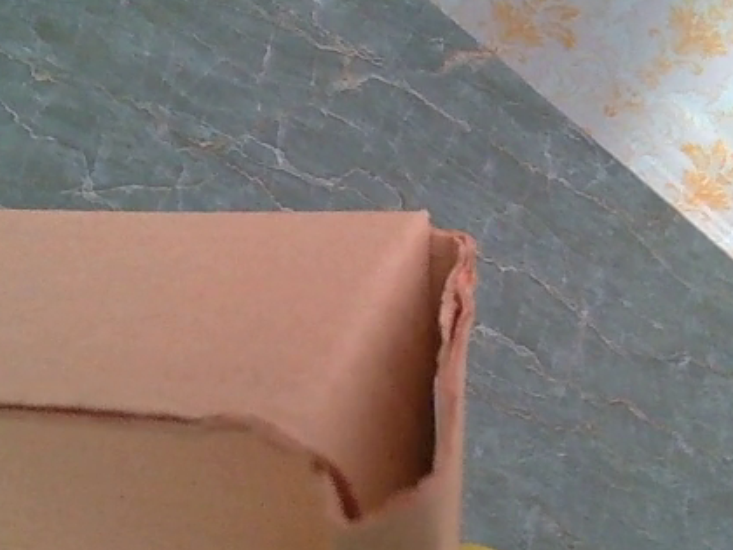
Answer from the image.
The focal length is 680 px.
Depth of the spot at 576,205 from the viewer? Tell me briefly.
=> Maybe 0.368 meters.
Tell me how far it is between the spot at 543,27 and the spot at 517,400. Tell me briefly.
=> Best guess: 0.199 meters.
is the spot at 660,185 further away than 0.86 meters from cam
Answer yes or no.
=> no
